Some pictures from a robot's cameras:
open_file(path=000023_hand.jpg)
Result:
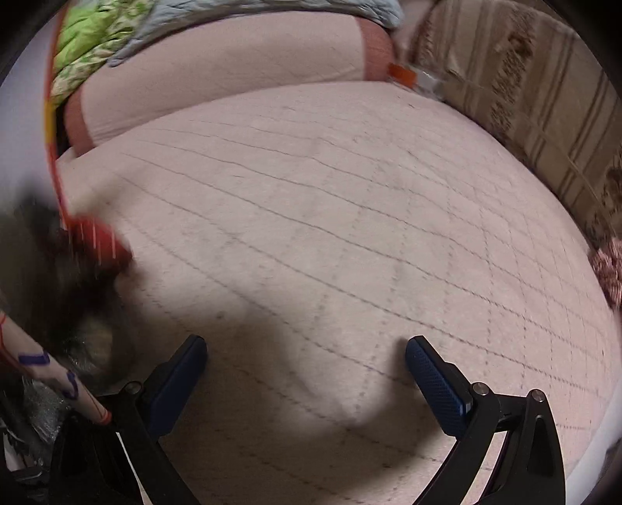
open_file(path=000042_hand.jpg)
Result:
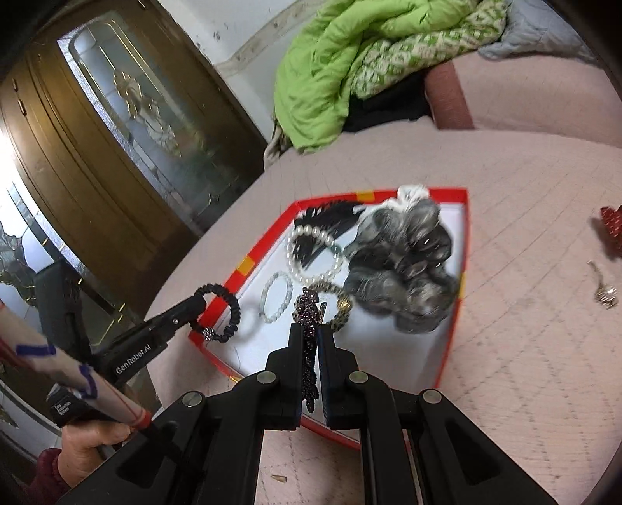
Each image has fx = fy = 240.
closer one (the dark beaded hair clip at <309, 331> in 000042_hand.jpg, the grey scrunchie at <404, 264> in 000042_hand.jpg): The dark beaded hair clip
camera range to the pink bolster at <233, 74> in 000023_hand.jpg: 13.2 in
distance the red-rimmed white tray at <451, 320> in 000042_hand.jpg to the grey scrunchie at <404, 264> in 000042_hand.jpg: 2.2 in
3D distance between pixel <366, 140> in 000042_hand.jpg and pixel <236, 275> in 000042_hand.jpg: 17.3 in
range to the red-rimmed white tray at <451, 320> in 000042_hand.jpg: 6.0 in
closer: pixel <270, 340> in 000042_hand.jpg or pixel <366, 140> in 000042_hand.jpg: Pixel <270, 340> in 000042_hand.jpg
